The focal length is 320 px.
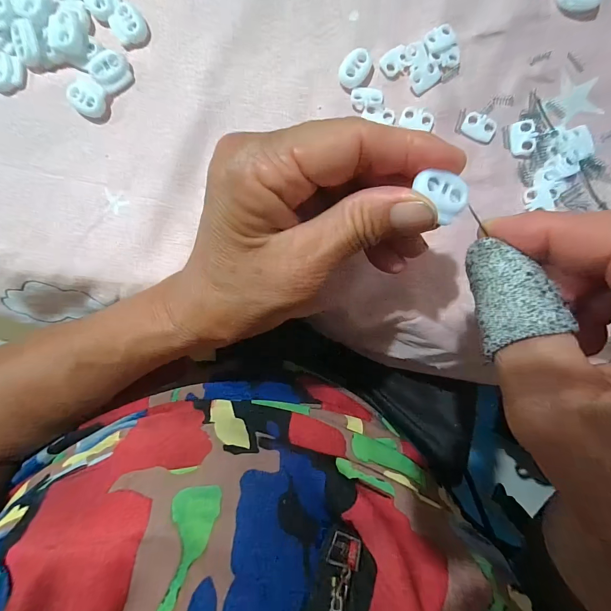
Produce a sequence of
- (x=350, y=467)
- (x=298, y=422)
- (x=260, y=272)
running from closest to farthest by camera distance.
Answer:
1. (x=260, y=272)
2. (x=350, y=467)
3. (x=298, y=422)

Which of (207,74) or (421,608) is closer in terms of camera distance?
(421,608)

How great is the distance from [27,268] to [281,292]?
0.18 metres

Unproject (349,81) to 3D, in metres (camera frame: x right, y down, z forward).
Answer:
(0.025, -0.129, 0.182)

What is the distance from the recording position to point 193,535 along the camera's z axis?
119mm

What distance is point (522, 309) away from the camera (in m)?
0.10

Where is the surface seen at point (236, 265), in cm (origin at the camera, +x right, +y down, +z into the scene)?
(-2.6, -1.5, 12.4)

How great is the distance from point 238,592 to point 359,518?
0.213ft

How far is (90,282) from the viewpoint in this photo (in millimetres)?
201

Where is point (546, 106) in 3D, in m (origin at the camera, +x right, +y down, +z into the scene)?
(0.138, -0.114, 0.182)

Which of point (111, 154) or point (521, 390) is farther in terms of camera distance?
point (111, 154)

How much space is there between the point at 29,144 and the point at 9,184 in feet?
0.09

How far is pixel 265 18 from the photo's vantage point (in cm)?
18.3

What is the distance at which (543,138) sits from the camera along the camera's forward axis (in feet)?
0.60

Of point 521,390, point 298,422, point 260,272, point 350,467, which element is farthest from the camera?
point 298,422

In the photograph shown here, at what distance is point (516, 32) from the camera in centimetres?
18.0

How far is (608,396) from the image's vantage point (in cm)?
9.2

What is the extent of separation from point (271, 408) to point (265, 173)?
139 millimetres

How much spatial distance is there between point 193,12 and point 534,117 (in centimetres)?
20.6

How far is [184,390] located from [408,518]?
0.466ft

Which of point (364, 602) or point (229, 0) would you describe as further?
point (229, 0)

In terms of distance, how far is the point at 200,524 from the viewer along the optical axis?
12.3cm

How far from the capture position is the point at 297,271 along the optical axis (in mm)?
123
